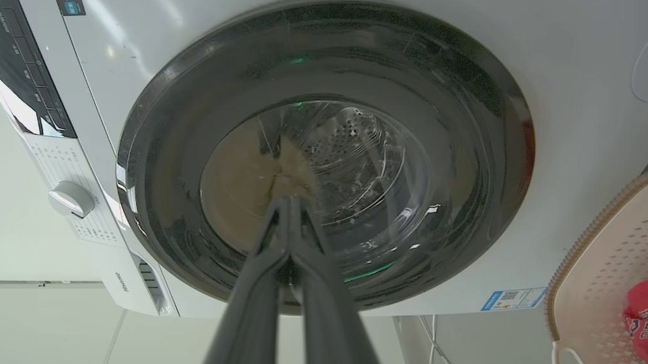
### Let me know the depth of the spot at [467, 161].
0.390 m, roughly.

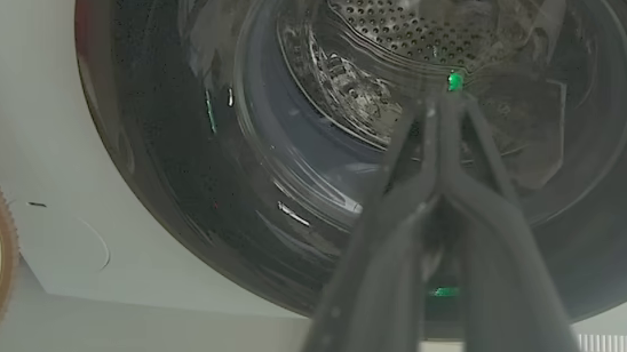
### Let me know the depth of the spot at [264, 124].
0.501 m, roughly.

